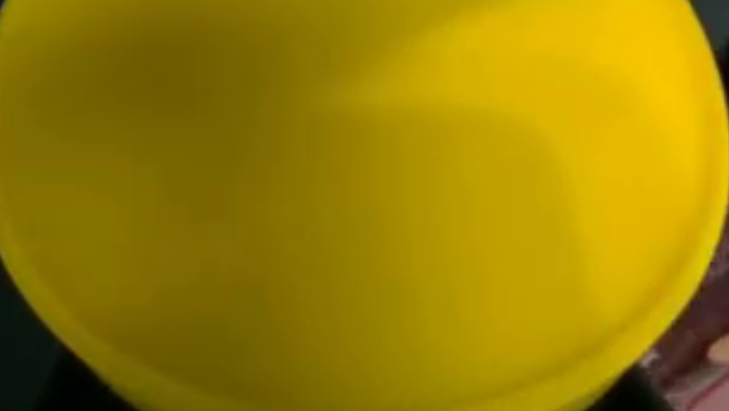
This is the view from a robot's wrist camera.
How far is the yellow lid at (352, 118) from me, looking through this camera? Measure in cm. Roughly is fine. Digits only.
6
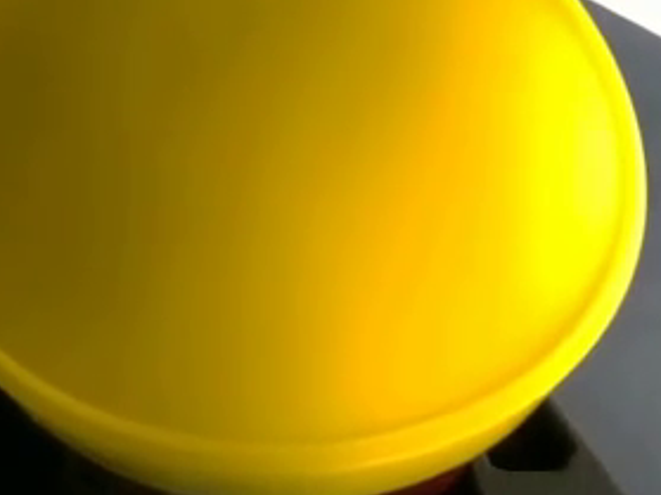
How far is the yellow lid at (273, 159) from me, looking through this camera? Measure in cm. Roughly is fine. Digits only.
6
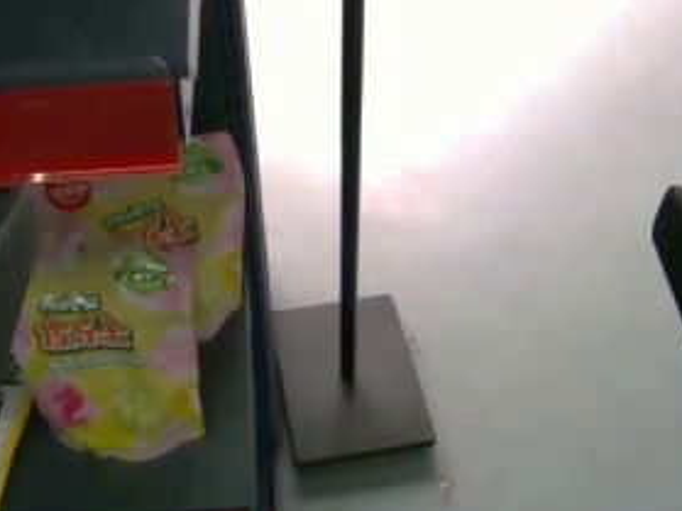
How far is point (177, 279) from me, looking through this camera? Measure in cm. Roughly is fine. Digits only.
56
